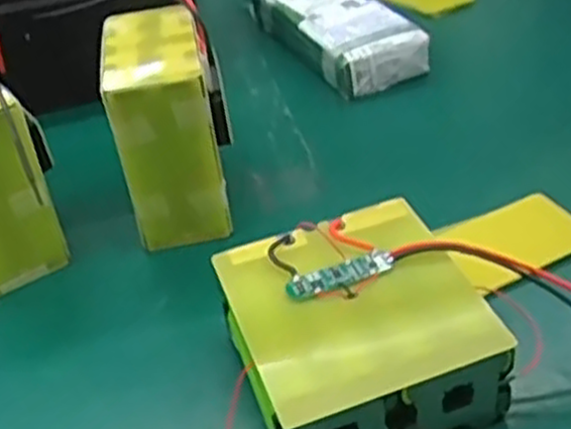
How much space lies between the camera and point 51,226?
611 mm

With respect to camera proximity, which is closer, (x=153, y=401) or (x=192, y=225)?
(x=153, y=401)

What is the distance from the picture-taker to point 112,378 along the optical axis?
0.53 m

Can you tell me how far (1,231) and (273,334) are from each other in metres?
0.25

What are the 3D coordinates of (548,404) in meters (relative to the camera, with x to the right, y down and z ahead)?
(0.158, 0.114, 0.475)

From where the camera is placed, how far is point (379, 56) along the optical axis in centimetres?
77.5

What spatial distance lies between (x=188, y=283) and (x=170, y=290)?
1.4cm

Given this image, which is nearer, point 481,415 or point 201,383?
point 481,415

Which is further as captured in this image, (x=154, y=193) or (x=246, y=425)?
(x=154, y=193)

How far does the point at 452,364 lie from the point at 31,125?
1.145ft

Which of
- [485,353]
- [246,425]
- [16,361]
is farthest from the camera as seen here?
[16,361]

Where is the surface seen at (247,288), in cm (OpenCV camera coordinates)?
(-2.2, 4.3, 46.8)

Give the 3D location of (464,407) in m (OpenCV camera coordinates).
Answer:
(0.101, 0.109, 0.447)

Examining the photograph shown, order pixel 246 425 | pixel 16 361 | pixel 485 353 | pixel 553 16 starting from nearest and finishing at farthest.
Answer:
pixel 485 353, pixel 246 425, pixel 16 361, pixel 553 16

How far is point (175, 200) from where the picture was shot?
60.7cm

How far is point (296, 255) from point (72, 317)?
0.691 feet

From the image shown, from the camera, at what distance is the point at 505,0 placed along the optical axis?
3.003 feet

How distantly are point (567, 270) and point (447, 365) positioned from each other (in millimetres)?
208

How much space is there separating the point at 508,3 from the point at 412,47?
209mm

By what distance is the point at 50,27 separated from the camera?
0.79 meters

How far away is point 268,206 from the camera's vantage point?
0.66m

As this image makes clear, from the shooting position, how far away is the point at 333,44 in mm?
795

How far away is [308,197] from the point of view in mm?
684
